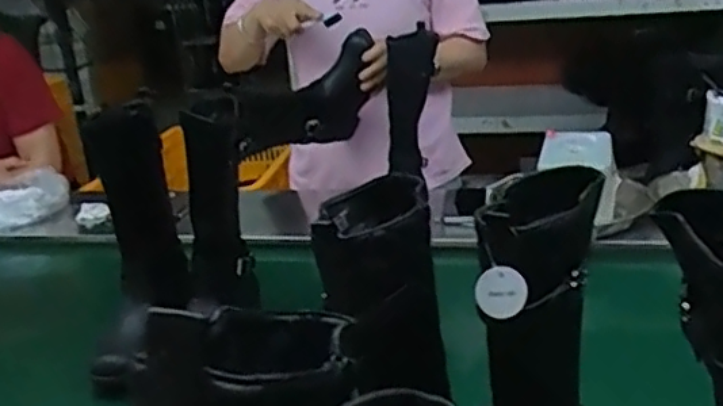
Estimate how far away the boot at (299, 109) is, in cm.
131.6
